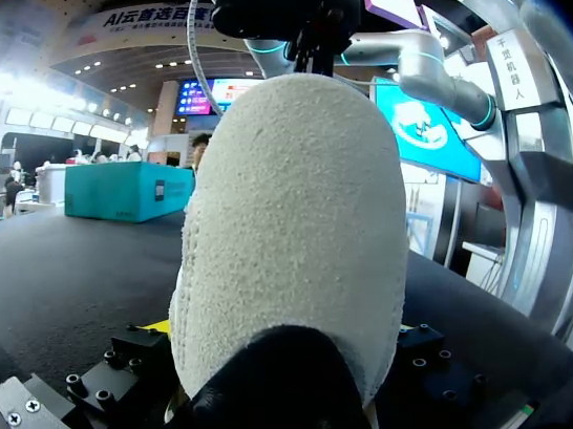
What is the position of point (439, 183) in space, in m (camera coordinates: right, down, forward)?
(1.517, -0.344, 1.822)

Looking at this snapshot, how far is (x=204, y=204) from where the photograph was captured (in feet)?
0.171

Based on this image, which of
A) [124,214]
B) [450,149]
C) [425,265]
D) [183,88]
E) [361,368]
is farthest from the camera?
[183,88]

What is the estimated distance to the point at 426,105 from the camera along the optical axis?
138.6cm

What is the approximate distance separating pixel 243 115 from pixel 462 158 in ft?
6.686

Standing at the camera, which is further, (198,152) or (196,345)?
(198,152)

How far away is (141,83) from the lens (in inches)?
194.73

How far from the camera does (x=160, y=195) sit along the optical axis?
0.514 metres

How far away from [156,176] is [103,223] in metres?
0.182

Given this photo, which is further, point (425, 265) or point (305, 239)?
point (425, 265)

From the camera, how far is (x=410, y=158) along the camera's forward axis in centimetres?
142.0

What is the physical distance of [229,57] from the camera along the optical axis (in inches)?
217.61

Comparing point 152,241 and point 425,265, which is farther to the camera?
point 425,265

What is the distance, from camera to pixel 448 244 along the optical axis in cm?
166.9

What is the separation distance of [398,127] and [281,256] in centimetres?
175.3

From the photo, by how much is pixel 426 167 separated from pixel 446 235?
725 millimetres

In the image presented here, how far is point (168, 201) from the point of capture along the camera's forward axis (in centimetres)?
57.4

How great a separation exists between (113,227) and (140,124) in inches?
280.42

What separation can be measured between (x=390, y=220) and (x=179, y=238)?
0.374 meters

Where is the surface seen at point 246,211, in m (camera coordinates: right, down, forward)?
(-0.009, -0.001, 0.049)

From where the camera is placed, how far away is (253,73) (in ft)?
21.453

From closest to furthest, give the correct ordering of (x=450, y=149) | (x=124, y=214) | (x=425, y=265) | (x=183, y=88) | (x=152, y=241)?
(x=152, y=241) < (x=425, y=265) < (x=124, y=214) < (x=450, y=149) < (x=183, y=88)

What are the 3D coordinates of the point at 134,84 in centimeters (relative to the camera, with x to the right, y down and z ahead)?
(-463.6, -421.4, 484.3)
